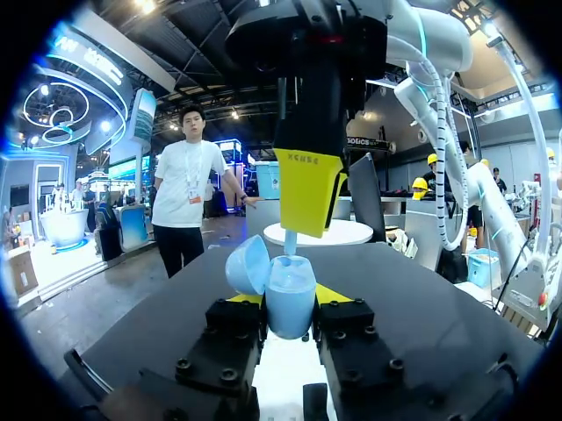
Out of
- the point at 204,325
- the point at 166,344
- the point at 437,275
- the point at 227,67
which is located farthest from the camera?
the point at 227,67

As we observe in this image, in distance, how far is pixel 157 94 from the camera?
236.6 centimetres

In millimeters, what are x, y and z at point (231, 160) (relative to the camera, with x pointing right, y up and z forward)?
(-1757, 1633, 5259)

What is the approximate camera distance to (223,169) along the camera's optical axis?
3.847ft

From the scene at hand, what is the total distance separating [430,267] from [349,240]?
1555mm

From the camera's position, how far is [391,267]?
1.396 feet

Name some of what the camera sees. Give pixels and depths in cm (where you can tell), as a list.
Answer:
- light-blue earbud case [288,303]: 8.4 cm
- pale earbud [290,241]

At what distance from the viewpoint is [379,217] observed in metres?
0.91

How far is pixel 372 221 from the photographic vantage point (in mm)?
1027

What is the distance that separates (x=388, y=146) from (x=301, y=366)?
265.22 inches

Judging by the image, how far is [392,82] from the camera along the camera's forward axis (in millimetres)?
2487

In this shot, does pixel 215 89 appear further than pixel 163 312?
Yes

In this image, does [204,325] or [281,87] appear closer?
[204,325]

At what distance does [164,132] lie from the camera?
5.02 m

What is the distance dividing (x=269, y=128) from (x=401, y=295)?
6.53 metres

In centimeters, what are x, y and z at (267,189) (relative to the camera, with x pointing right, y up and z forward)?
(-17.7, 20.7, 147.5)

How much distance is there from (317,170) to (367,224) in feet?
3.82

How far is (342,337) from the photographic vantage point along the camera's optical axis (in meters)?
0.06
